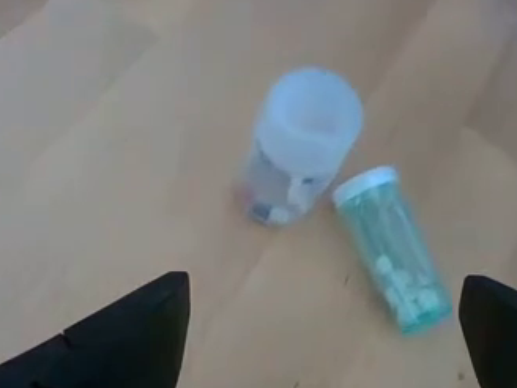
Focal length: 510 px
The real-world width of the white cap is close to 0.031 m.
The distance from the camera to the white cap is 0.159 m.
